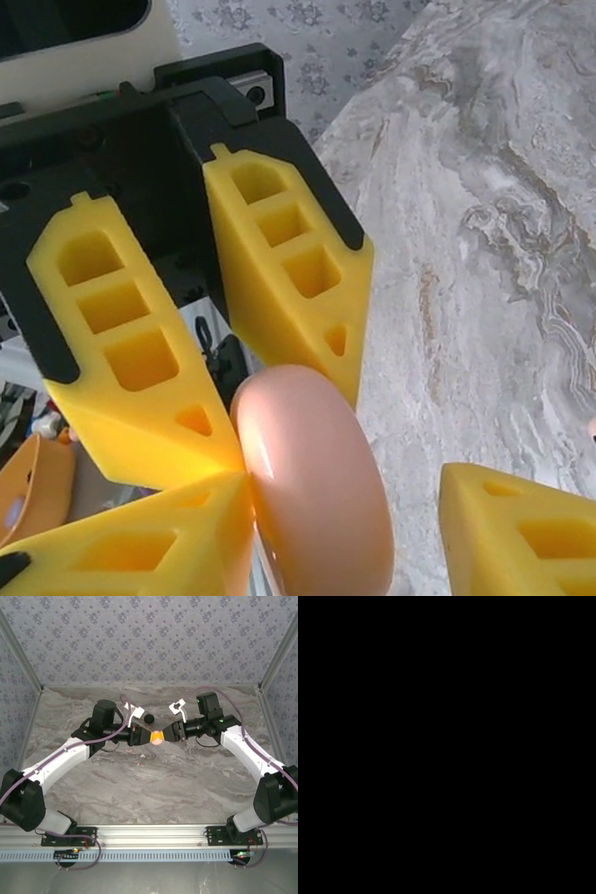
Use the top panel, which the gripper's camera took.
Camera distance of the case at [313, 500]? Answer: That's 7.9 centimetres.
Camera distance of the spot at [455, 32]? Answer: That's 54.3 centimetres.
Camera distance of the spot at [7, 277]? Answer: That's 9.9 centimetres.
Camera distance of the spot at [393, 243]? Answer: That's 48.6 centimetres.
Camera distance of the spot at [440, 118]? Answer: That's 50.6 centimetres.
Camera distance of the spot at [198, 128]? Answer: That's 12.1 centimetres.
